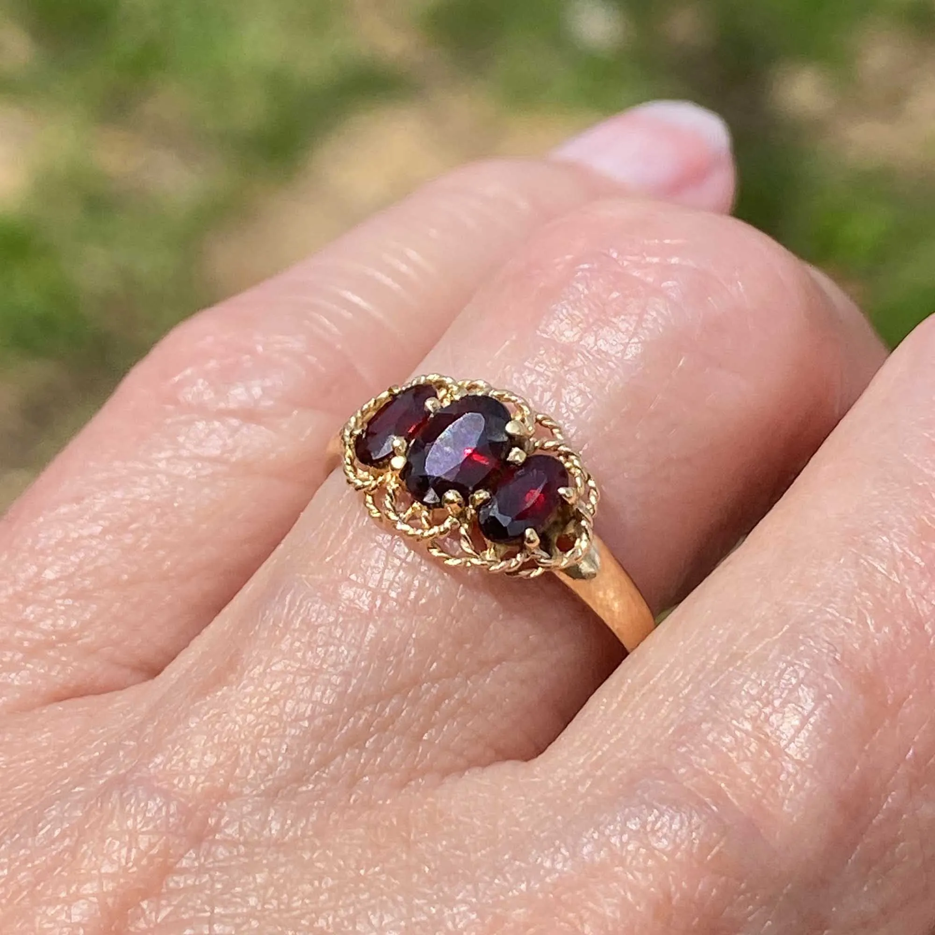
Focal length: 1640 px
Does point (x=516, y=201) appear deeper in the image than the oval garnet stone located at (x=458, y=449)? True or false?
True
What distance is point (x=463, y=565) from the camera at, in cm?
Approximately 8.4 centimeters
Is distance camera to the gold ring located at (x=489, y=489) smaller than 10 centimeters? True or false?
True
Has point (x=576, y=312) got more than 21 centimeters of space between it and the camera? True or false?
False
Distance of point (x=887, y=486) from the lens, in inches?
Approximately 3.3 inches
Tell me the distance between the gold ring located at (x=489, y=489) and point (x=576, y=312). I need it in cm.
Approximately 1.3 centimeters
